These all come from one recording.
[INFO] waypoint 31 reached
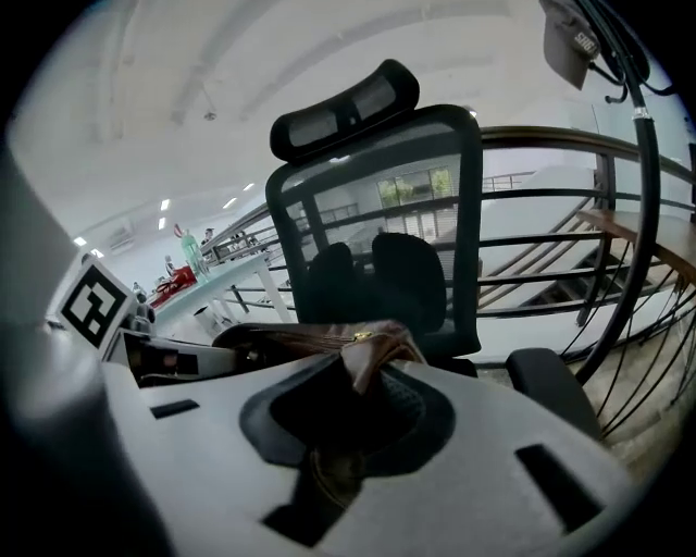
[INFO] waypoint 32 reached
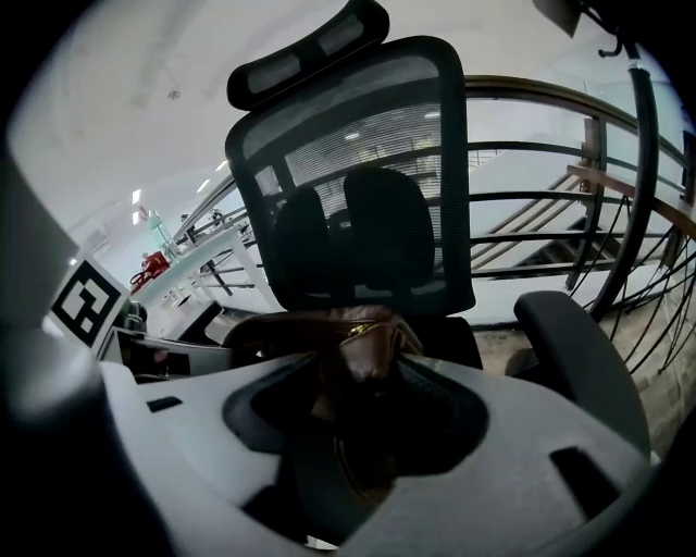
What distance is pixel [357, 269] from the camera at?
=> About 320 mm from the camera.
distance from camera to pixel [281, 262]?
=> Somewhere near 363 mm.
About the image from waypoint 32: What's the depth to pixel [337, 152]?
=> Approximately 244 mm.
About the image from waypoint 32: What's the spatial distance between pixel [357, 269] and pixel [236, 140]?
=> Around 421 mm.
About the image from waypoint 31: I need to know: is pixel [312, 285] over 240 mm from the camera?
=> yep
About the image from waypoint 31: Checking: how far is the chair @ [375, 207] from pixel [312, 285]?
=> Somewhere around 239 mm.
